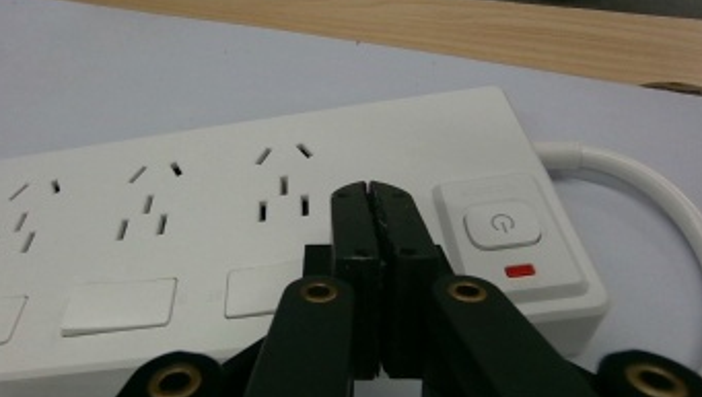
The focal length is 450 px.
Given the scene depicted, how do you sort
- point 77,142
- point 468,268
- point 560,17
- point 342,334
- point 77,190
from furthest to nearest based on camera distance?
1. point 560,17
2. point 77,142
3. point 77,190
4. point 468,268
5. point 342,334

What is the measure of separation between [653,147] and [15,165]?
23.3 centimetres

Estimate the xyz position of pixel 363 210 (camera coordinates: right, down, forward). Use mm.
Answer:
(2, 3, 93)

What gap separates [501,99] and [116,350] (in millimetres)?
137

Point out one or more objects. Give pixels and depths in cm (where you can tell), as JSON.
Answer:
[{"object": "square power button", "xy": [503, 225], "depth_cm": 11.7}, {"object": "thick white cable", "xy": [696, 223]}]

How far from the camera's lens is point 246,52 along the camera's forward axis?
23.8cm

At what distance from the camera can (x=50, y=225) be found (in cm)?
13.7

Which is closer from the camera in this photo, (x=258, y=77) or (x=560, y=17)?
(x=258, y=77)

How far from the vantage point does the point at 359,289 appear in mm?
77

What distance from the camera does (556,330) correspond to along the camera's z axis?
10.9 cm

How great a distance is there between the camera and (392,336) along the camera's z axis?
7.7cm

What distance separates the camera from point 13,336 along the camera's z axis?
0.372 feet

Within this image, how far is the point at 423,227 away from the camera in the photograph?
84 millimetres

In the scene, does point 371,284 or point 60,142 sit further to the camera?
point 60,142

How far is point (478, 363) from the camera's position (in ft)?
0.186

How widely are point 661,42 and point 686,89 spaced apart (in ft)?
0.126

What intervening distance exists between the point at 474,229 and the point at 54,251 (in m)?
0.122

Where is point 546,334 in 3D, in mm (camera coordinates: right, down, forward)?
(47, 33, 110)
